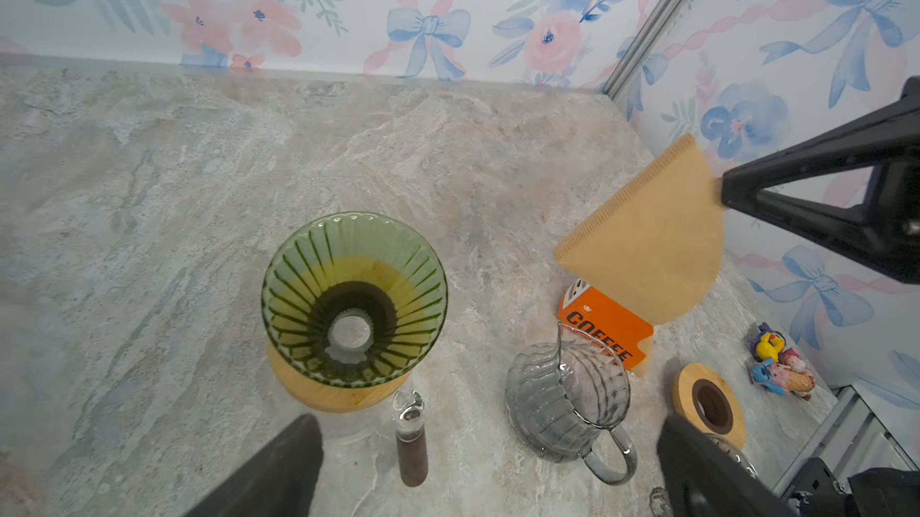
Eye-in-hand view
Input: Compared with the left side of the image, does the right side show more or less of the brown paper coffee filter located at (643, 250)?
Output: More.
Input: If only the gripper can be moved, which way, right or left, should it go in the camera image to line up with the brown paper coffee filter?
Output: Right.
